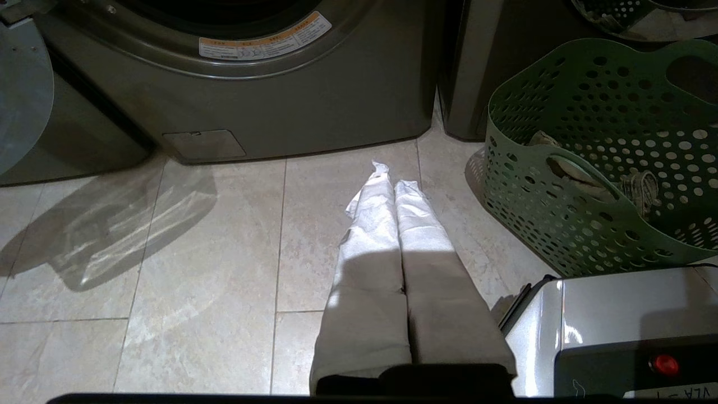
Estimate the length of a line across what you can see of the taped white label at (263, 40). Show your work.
Actual size ~ 23.1 cm
Endpoints: (201, 55), (331, 25)
Apparent size = sqrt((331 - 201)**2 + (55 - 25)**2) = 133 px
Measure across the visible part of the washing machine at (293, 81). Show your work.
Actual size ~ 64.5 cm
Endpoints: (92, 81), (435, 81)
Apparent size = 435 - 92 = 343 px
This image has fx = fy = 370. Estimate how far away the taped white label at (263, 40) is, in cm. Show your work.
Depth = focal length * actual size / apparent size = 370 * 23.1 / 133 = 64.3 cm
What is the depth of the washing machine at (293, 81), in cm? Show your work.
Depth = focal length * actual size / apparent size = 370 * 64.5 / 343 = 69.6 cm
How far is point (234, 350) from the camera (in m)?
0.750
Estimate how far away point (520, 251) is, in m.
0.782
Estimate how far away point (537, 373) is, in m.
0.465
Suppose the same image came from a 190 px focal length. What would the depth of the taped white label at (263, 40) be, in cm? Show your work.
Depth = focal length * actual size / apparent size = 190 * 23.1 / 133 = 33.0 cm
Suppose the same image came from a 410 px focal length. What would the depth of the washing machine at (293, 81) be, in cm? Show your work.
Depth = focal length * actual size / apparent size = 410 * 64.5 / 343 = 77.1 cm
